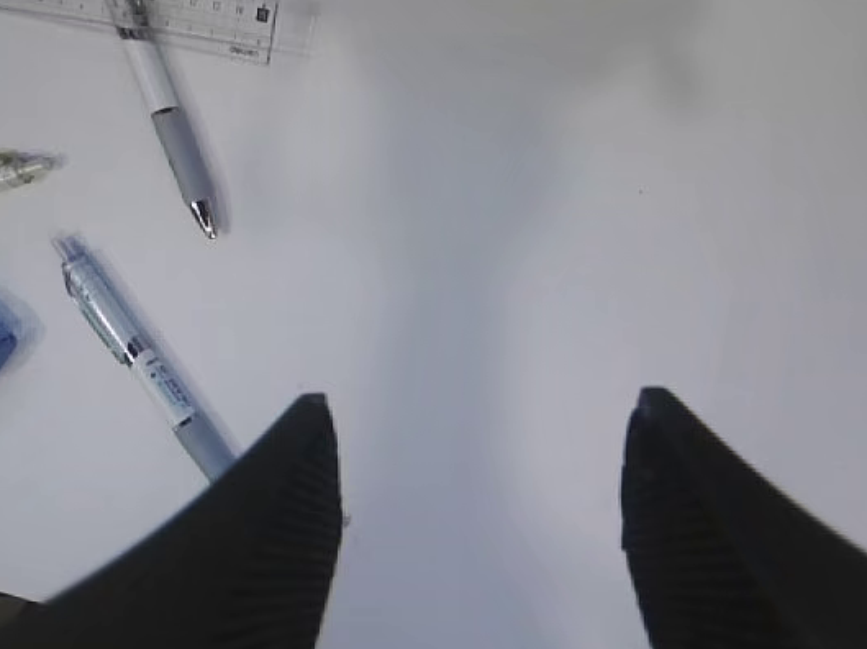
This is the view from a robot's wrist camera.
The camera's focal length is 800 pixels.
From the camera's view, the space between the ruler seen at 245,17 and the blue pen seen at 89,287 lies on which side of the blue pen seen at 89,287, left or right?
right
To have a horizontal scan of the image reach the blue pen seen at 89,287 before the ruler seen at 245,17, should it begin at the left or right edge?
left
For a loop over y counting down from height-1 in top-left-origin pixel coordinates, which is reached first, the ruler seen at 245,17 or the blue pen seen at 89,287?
the blue pen
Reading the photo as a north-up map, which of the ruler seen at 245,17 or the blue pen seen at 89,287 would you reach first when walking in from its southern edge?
the blue pen
